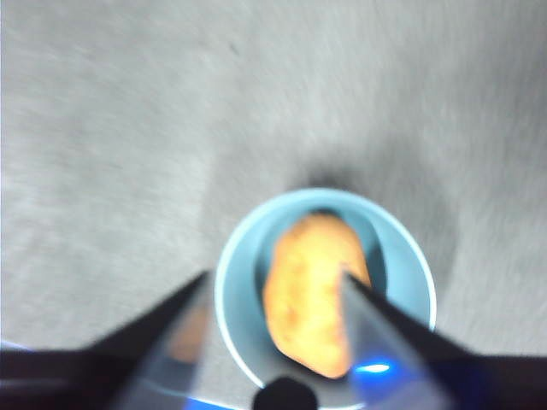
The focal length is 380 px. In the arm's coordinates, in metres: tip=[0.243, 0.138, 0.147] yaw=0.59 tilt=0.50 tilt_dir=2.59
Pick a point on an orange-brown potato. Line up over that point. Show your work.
Orange-brown potato: at (320, 248)
Spot straight below the gripper: (310, 262)
Error right in the picture ≈ 0.006 m
Error up in the picture ≈ 0.008 m
Picture right, in the arm's axes = (cos(yaw), sin(yaw)) = (cos(0.59), sin(0.59)) = (0.831, 0.556)
Picture up, in the arm's axes = (-sin(yaw), cos(yaw)) = (-0.556, 0.831)
Move = error right * picture right + error up * picture up = 0.006 * (0.831, 0.556) + 0.008 * (-0.556, 0.831) = (0.001, 0.010) m
New position = tip + move = (0.243, 0.138) + (0.001, 0.010) = (0.244, 0.148) m
Length of the move = sqrt(0.001^2 + 0.010^2) = 0.010 m
Lined up before the move (within 0.02 m)? 0.010 < 0.02, so yes
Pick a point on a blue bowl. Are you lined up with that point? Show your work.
Blue bowl: at (399, 272)
Spot straight below the gripper: (310, 262)
Error right in the picture ≈ 0.049 m
Error up in the picture ≈ -0.005 m
Picture right, in the arm's axes = (cos(yaw), sin(yaw)) = (cos(0.59), sin(0.59)) = (0.831, 0.556)
Picture up, in the arm's axes = (-sin(yaw), cos(yaw)) = (-0.556, 0.831)
Move = error right * picture right + error up * picture up = 0.049 * (0.831, 0.556) + (-0.005) * (-0.556, 0.831) = (0.043, 0.023) m
New position = tip + move = (0.243, 0.138) + (0.043, 0.023) = (0.286, 0.161) m
Length of the move = sqrt(0.043^2 + 0.023^2) = 0.049 m
Lined up (within 0.02 m)? 0.049 >= 0.02, so no
